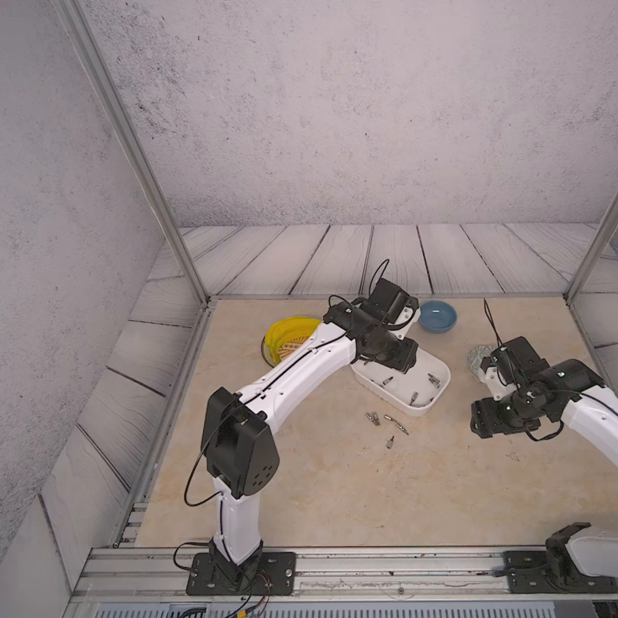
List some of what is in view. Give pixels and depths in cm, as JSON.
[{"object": "aluminium front rail", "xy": [329, 584], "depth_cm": 73.6}, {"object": "blue ceramic bowl", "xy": [435, 317], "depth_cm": 116.1}]
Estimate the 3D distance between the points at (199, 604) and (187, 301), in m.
0.802
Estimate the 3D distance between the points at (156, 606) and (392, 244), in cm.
97.6
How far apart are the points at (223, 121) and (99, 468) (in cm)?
78.6
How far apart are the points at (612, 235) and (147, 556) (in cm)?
135.1
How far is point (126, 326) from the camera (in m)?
0.881
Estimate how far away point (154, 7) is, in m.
0.719
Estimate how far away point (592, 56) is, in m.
0.781
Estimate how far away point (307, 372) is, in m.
0.529
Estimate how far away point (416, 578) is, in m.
0.749
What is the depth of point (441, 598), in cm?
72.4
